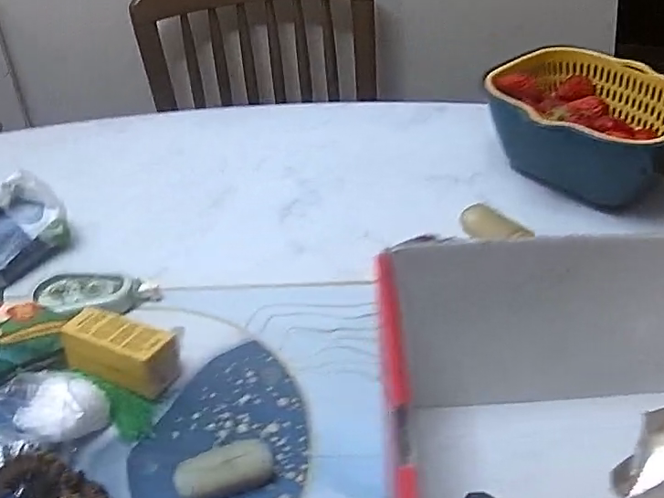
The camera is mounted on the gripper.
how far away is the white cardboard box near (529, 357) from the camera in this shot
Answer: Estimated at 34.0 cm.
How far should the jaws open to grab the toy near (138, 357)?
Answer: 3.9 cm, roughly.
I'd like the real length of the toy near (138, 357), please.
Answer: I make the toy near (138, 357) about 7.9 cm.
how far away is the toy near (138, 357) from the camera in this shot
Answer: I'd estimate 39.0 cm.
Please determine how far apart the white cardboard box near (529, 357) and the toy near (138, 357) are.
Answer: About 21.8 cm.
